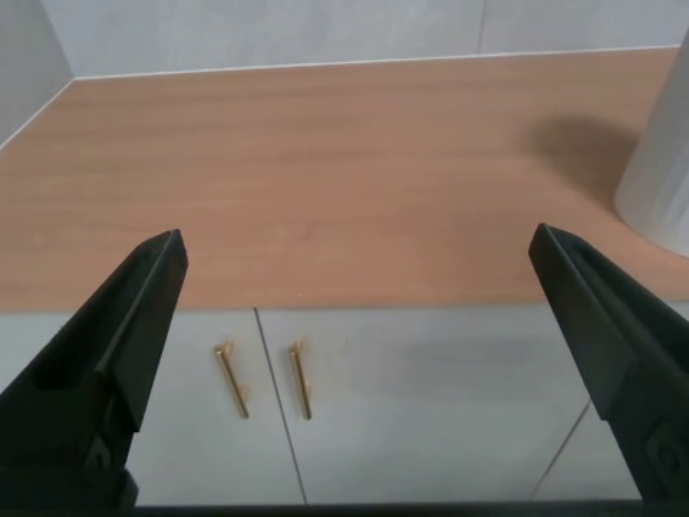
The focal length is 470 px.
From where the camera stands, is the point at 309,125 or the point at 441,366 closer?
the point at 441,366

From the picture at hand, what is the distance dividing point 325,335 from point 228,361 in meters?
0.112

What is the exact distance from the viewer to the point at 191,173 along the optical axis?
2.036ft

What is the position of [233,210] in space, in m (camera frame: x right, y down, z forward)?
(-0.134, -0.057, 0.551)

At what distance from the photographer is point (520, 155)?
62.7cm

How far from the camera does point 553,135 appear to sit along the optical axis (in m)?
0.670

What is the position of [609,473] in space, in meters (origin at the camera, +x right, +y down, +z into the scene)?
(0.455, 0.370, 0.809)

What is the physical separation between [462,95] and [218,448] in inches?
27.87

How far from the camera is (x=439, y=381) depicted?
578 millimetres

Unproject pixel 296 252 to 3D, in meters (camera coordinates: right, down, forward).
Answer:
(-0.052, -0.007, 0.491)

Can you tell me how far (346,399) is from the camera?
616mm

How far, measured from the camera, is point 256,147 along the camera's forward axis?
26.21 inches

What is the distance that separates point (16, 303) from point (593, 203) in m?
0.637

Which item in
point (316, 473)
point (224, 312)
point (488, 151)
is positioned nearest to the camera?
point (224, 312)

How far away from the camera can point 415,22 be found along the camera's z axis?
0.855 metres

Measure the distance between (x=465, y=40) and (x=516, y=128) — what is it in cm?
29.0

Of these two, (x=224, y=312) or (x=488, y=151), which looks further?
(x=488, y=151)

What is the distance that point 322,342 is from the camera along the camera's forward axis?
1.694 ft

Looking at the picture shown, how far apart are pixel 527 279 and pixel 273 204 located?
11.53 inches

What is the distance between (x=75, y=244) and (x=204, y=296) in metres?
0.189

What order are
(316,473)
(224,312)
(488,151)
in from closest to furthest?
(224,312), (488,151), (316,473)

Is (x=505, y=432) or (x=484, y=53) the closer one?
(x=505, y=432)

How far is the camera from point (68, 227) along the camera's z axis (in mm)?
538
